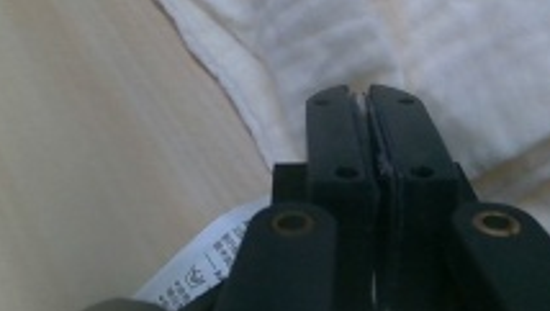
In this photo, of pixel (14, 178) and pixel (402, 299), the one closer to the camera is pixel (402, 299).
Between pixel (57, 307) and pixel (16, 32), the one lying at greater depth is pixel (16, 32).
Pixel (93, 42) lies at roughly 148 mm from the camera.
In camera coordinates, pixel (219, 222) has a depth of 115 mm.
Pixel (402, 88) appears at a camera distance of 95 mm.
